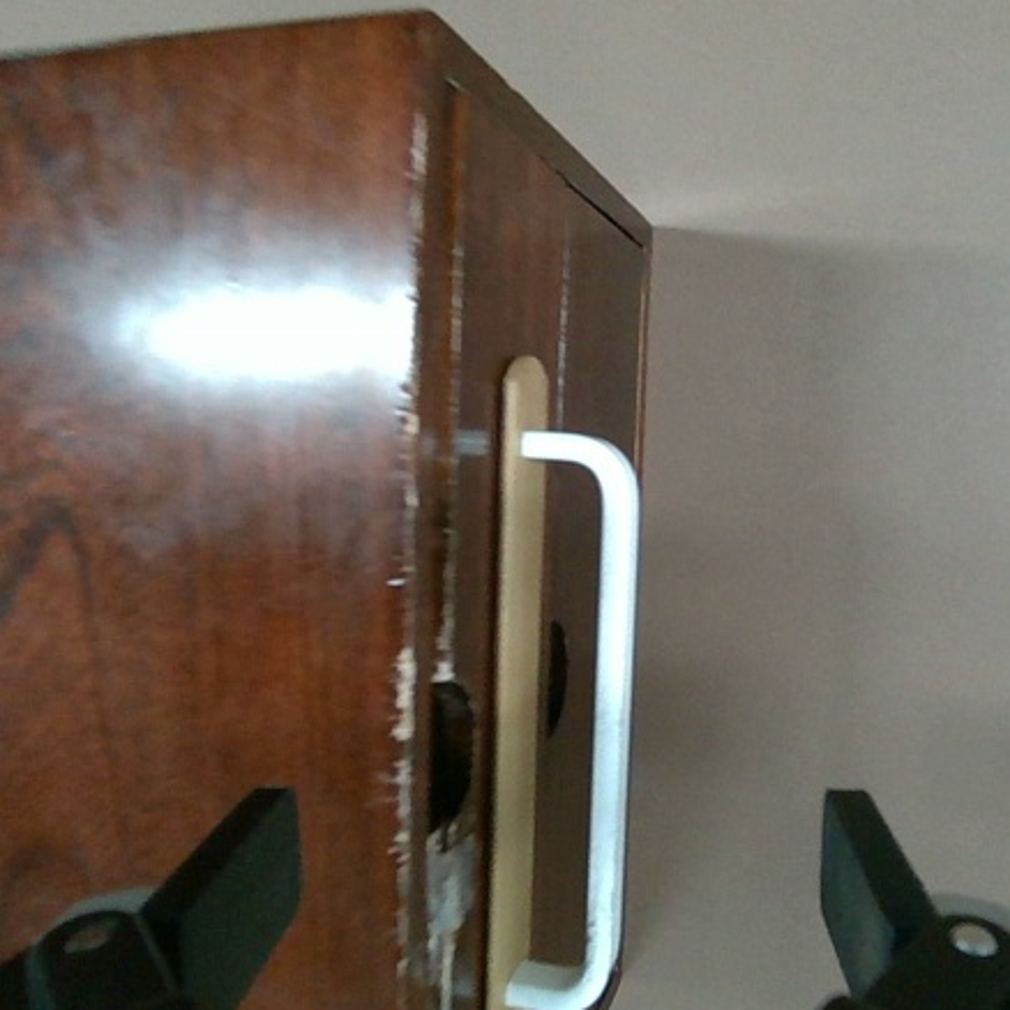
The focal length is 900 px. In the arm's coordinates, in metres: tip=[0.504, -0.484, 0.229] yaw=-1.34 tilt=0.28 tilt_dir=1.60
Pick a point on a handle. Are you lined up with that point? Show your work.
Handle: at (549, 990)
Where the gripper would land: (740, 618)
Error right in the image ~ -0.031 m
Error up in the image ~ -0.077 m
Image right, in the arm's axes = (cos(yaw), sin(yaw)) = (cos(-1.34), sin(-1.34)) = (0.229, -0.973)
Image up, in the arm's axes = (-sin(yaw), cos(yaw)) = (0.973, 0.229)
Move = error right * image right + error up * image up = -0.031 * (0.229, -0.973) + (-0.077) * (0.973, 0.229) = (-0.082, 0.013) m
Target = tip + move = (0.504, -0.484) + (-0.082, 0.013) = (0.422, -0.471) m
Length of the move = sqrt((-0.082)**2 + 0.013**2) = 0.083 m
Lined up (within 0.02 m)? 0.083 >= 0.02, so no
